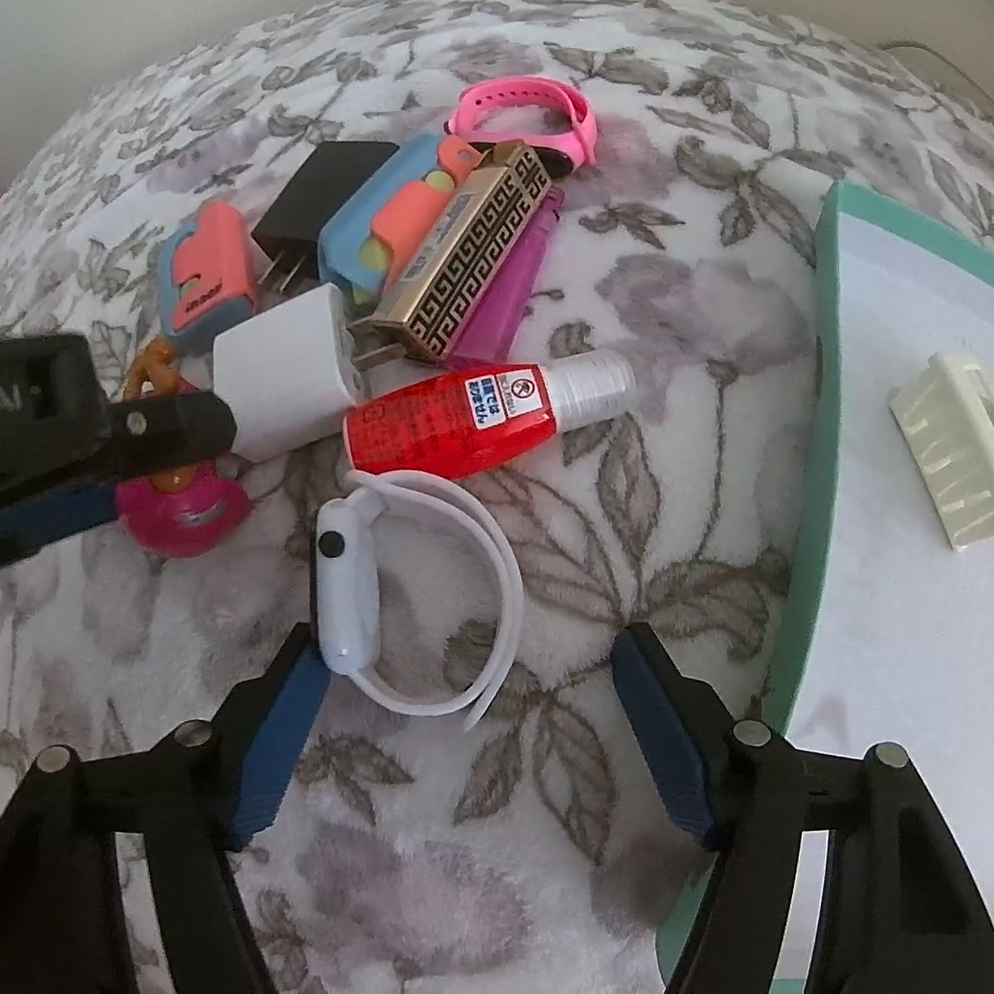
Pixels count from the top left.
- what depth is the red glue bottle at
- 13 cm
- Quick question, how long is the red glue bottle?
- 8 cm
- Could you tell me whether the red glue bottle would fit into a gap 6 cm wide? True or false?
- true
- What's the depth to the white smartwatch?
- 11 cm
